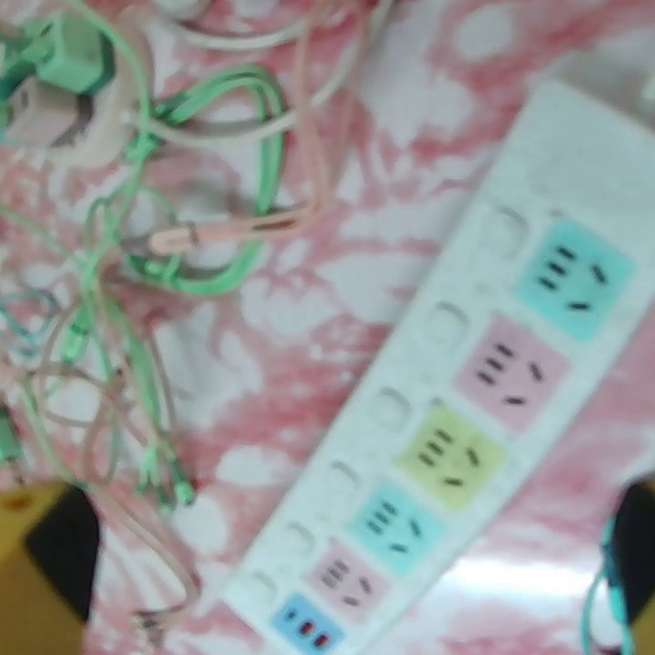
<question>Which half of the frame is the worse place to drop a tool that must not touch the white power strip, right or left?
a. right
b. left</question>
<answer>a</answer>
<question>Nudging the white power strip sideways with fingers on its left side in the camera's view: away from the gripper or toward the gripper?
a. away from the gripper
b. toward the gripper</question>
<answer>a</answer>
